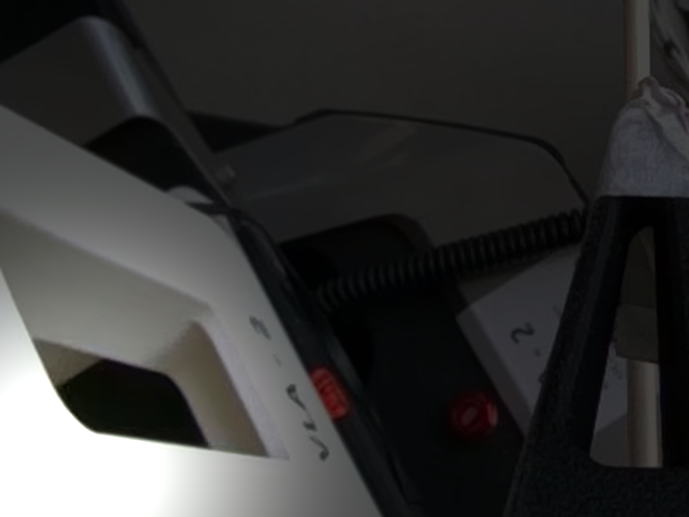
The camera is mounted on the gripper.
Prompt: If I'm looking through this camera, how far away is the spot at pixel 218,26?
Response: Around 104.8 cm.

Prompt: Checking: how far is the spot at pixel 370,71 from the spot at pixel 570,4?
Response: Around 18.6 cm.

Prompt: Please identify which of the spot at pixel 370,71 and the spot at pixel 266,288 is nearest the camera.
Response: The spot at pixel 266,288 is closest.

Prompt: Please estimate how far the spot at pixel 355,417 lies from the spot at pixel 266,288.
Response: My estimate is 6.2 cm.

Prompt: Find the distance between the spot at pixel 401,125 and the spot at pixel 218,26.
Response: 39.4 cm or so.

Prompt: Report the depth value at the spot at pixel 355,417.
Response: Depth: 45.5 cm.

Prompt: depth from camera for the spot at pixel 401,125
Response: Close to 70.5 cm.

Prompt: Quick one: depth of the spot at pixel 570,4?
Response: I'd estimate 95.5 cm.

